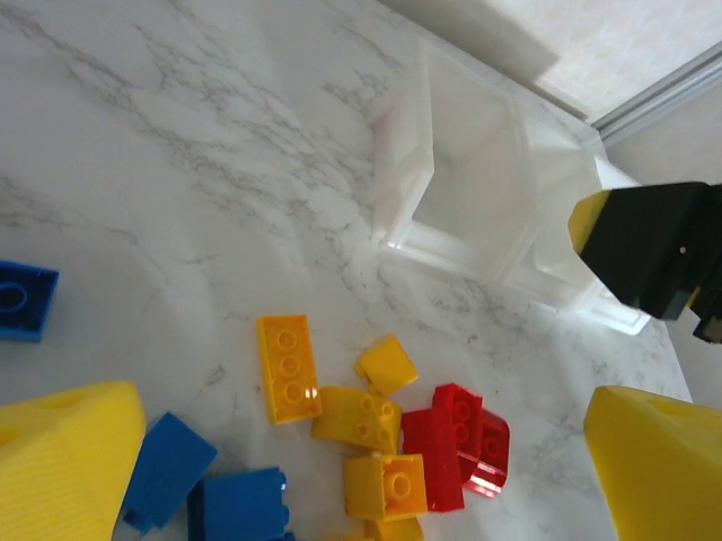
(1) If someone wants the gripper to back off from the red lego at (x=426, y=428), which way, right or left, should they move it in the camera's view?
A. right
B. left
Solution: B. left
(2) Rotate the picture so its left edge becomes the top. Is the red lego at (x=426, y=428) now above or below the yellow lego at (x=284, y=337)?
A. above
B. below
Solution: B. below
